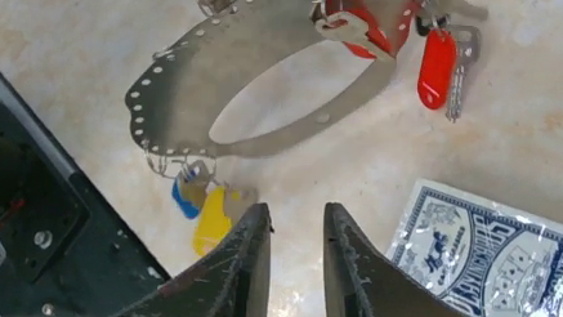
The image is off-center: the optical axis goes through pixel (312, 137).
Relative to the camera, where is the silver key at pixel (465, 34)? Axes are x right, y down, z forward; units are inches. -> (3.5, -2.3, 12.6)
